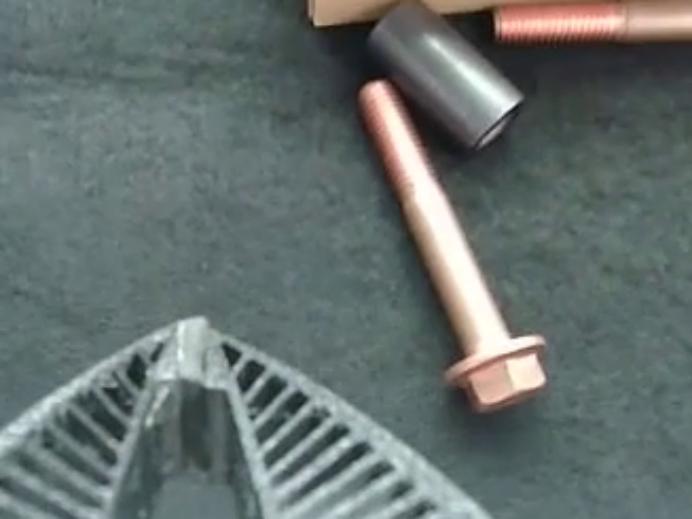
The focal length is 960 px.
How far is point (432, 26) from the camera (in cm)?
22.2
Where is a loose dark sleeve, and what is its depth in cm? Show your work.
Pixel: (449, 75)
Opposite edges: (383, 14), (501, 133)
Size in the image = √((501 − 383)² + (133 − 14)²) = 168 px
Actual size ≈ 3.9 cm
Depth = focal length × actual size ÷ size in the image = 960 × 3.9 ÷ 168 = 22.3 cm
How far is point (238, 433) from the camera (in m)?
0.107
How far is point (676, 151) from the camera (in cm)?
21.7
